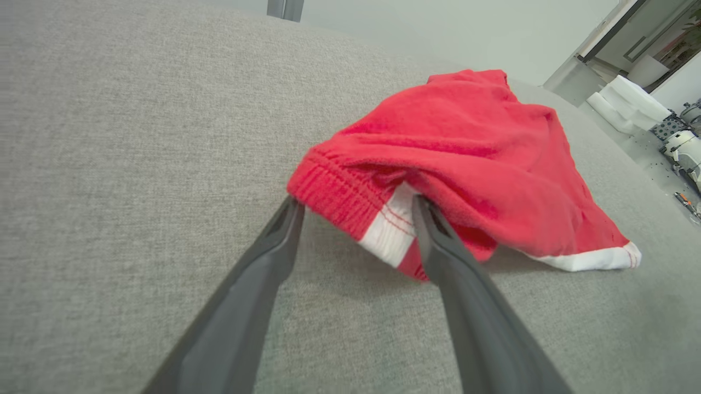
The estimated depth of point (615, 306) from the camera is 20 cm.
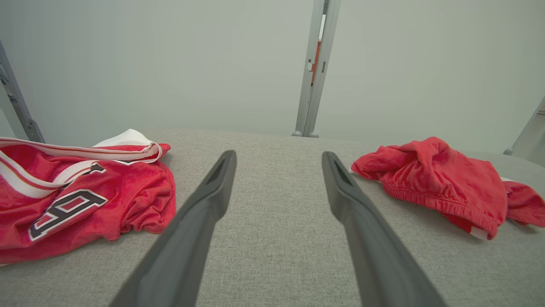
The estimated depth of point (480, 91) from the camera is 77 cm.
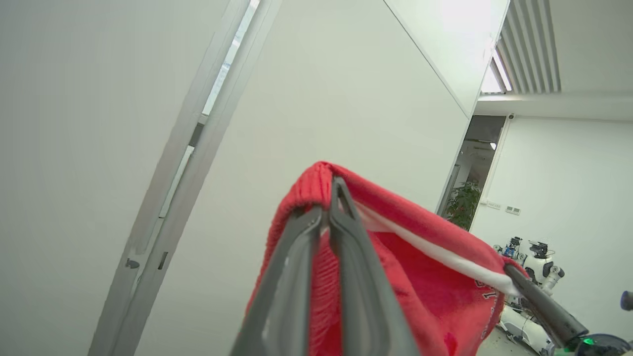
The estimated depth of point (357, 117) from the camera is 66 cm.
